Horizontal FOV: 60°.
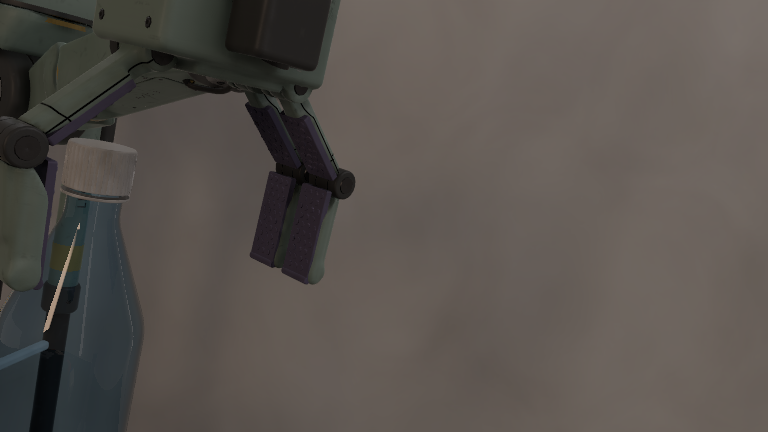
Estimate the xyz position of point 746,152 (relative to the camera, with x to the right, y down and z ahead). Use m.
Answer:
(0.920, -0.161, 1.687)

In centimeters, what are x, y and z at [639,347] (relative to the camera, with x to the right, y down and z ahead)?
(67.4, 34.7, 175.3)

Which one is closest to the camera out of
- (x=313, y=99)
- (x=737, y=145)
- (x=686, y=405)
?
(x=313, y=99)

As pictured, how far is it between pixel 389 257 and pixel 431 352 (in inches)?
10.82

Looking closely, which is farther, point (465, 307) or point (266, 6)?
point (465, 307)

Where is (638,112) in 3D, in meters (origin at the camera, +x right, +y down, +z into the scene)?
(0.631, -0.257, 1.647)

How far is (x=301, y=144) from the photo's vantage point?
1.038 feet

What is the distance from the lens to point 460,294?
168.8 centimetres

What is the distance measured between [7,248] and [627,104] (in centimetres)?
161.4

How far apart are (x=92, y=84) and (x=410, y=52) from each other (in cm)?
139.2

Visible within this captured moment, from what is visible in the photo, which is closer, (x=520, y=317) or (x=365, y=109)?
(x=365, y=109)

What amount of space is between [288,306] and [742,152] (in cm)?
121.2

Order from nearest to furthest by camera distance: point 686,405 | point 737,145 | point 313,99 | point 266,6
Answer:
point 266,6
point 313,99
point 737,145
point 686,405

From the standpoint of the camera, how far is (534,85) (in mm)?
1615

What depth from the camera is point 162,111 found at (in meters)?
1.555

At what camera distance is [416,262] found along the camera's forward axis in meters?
1.665

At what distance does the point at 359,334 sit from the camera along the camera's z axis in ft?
5.526

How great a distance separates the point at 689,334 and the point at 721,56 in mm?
718

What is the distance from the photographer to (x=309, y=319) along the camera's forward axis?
1.667 metres

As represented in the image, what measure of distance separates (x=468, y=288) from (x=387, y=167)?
1.221ft

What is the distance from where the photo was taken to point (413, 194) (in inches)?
64.40

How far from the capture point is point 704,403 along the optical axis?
1.796m
